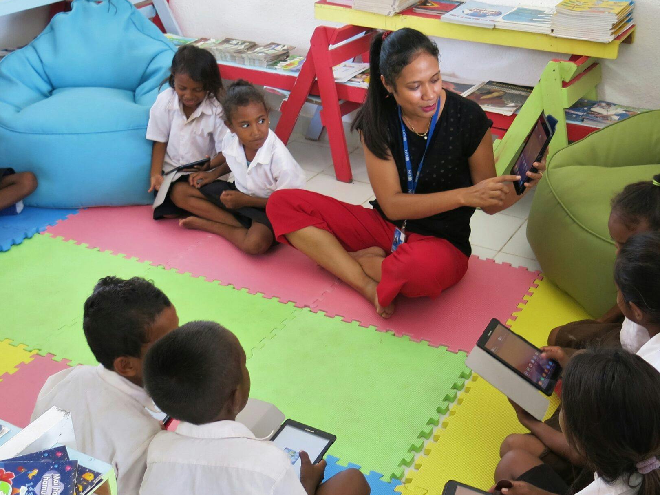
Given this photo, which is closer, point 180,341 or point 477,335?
point 180,341

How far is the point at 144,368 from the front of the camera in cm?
139

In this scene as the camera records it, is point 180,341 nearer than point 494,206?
Yes

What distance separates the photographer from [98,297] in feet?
5.48

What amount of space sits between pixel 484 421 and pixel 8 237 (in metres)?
2.15

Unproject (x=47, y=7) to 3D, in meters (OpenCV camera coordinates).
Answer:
(-1.62, -1.38, 4.39)

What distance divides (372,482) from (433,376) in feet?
1.61

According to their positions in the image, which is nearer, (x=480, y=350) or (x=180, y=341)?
(x=180, y=341)

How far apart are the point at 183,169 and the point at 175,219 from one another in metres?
0.23

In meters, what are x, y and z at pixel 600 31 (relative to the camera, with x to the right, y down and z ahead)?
(1.07, -0.85, 2.99)

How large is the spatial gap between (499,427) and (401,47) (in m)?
1.19

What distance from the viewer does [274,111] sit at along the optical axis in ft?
14.2

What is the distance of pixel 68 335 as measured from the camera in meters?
2.58

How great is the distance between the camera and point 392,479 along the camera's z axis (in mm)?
1974

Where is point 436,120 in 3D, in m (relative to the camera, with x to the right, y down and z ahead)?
(0.36, -0.43, 2.56)

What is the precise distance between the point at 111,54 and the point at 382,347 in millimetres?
2232

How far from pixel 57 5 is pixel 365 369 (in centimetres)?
315

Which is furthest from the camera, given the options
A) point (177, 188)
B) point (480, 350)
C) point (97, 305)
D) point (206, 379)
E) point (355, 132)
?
point (355, 132)

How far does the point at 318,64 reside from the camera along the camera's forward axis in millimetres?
3498

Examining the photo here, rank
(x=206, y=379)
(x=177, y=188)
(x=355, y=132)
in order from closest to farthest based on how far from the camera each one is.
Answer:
(x=206, y=379) → (x=177, y=188) → (x=355, y=132)

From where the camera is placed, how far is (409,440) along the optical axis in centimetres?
210

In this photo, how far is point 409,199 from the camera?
102 inches

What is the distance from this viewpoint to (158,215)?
330 cm
